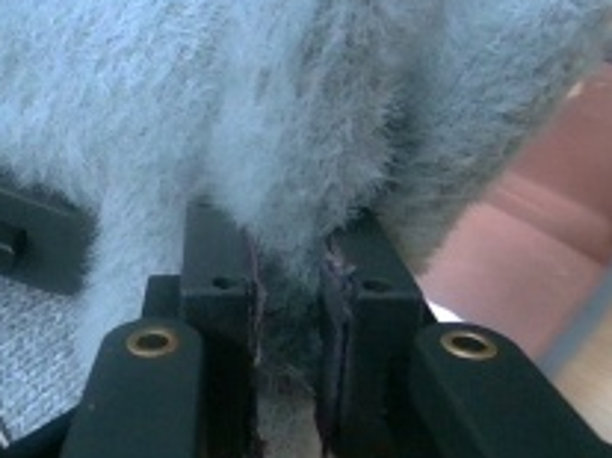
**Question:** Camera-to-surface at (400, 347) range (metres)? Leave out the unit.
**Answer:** 0.080

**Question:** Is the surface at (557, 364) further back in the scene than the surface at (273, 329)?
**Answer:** Yes.

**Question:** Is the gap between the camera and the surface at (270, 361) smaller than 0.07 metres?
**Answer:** No.

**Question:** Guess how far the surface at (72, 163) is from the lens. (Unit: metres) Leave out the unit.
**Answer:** 0.115

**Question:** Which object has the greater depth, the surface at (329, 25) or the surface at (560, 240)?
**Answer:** surface at (560, 240)

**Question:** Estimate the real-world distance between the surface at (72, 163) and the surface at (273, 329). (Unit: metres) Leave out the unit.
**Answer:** 0.051

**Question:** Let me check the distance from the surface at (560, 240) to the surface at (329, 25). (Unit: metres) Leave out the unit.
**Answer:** 0.221

